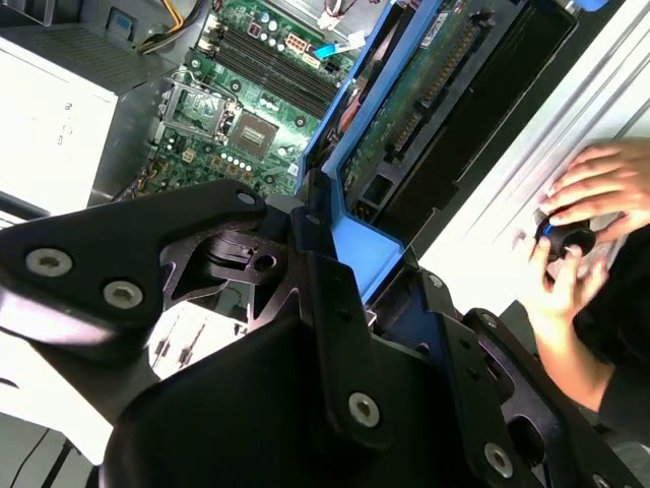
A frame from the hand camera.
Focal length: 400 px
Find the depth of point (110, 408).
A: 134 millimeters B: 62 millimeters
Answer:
B: 62 millimeters
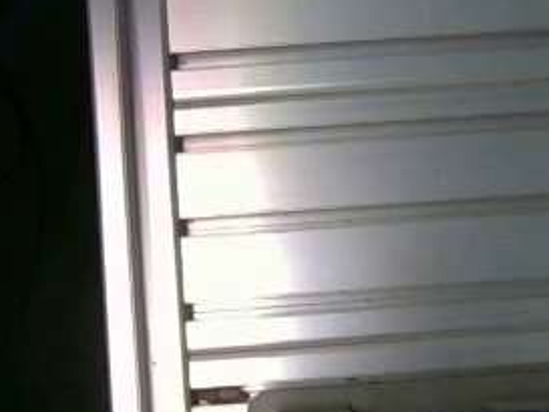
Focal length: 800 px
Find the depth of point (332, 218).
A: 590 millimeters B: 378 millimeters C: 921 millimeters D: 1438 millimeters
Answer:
B: 378 millimeters
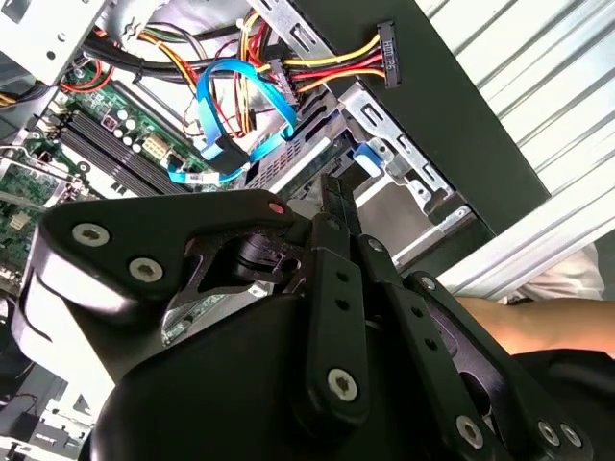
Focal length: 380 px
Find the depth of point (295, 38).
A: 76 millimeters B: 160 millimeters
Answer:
B: 160 millimeters
